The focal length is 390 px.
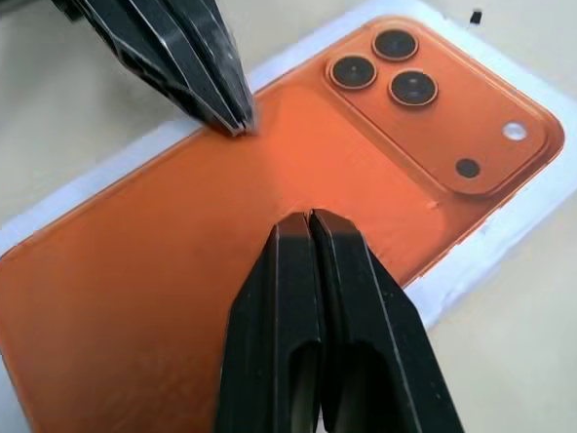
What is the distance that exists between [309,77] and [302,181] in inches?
1.58

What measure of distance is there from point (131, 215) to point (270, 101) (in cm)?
5.6

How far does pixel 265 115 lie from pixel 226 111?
1.5 centimetres

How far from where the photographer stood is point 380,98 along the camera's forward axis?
123mm

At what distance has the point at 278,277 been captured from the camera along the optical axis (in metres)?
0.064

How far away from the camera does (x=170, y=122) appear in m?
0.120

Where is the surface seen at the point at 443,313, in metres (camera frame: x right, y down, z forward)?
(0.040, 0.025, 0.099)

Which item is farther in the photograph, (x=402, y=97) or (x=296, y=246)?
(x=402, y=97)

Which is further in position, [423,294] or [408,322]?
[423,294]

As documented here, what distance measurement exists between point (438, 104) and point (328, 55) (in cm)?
4.1

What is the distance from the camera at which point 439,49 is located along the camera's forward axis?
130mm

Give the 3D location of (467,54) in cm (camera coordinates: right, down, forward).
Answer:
(6.0, -5.5, 12.8)

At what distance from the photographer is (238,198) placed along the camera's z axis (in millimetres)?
108

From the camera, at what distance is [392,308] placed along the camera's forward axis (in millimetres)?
65

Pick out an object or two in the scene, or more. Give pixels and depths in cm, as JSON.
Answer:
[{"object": "phone", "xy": [166, 273], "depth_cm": 9.7}]

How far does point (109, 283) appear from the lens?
96 mm

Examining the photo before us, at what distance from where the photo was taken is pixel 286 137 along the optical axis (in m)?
0.117
